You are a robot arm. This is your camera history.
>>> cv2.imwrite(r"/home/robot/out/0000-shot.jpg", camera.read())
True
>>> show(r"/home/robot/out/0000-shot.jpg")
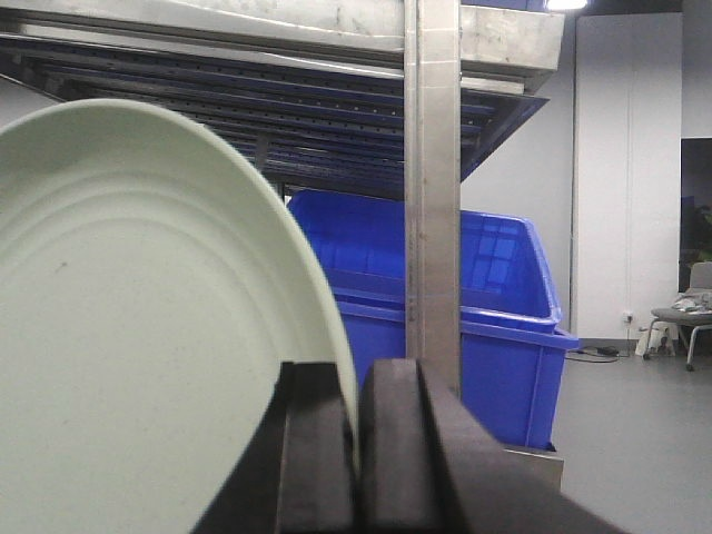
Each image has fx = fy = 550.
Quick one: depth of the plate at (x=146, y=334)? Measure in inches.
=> 6.6 in
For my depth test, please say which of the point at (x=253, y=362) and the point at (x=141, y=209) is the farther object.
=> The point at (x=141, y=209)
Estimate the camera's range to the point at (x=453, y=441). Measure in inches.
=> 3.2 in
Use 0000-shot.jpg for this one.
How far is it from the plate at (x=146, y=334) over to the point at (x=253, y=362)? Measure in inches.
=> 1.5 in
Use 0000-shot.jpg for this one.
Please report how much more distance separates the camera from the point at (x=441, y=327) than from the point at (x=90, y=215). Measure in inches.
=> 16.9 in
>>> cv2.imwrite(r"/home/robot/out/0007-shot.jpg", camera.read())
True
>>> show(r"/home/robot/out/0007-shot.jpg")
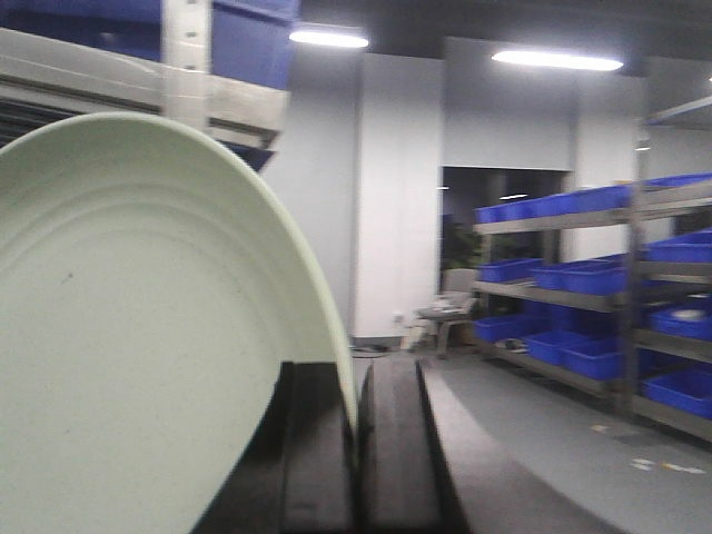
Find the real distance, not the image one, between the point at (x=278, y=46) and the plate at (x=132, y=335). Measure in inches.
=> 32.7 in
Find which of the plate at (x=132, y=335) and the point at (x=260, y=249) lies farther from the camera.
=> The plate at (x=132, y=335)
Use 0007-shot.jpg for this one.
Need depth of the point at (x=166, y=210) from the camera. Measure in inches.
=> 6.8 in
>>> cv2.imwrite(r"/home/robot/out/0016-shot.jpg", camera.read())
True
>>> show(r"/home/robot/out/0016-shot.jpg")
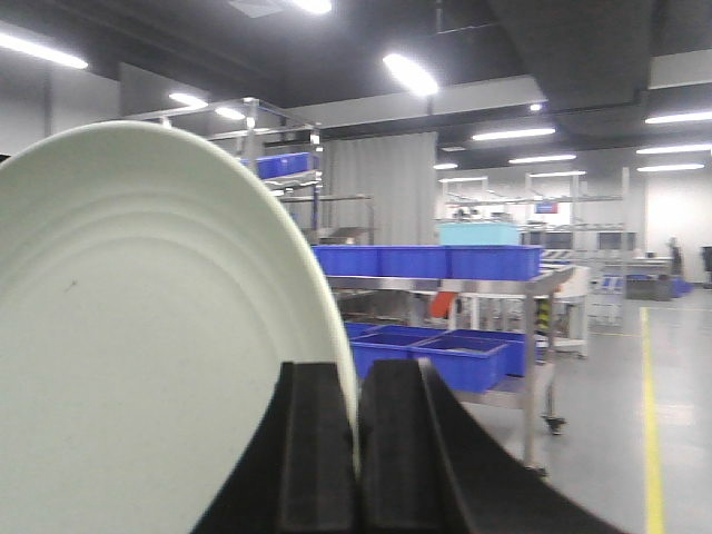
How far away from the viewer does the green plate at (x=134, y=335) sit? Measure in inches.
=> 7.4 in
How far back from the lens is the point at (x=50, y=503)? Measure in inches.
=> 7.3 in
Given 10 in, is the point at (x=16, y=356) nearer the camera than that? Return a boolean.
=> True
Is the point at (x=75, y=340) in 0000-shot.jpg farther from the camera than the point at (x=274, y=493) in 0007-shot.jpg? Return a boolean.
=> True
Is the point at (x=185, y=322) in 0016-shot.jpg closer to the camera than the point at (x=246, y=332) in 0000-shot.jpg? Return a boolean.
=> False
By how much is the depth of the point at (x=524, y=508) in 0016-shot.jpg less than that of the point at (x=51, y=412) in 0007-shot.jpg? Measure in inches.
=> 4.3 in
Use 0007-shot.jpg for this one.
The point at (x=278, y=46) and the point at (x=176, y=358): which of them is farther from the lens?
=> The point at (x=278, y=46)
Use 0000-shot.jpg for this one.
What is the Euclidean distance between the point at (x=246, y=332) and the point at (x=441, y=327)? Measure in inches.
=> 18.9 in
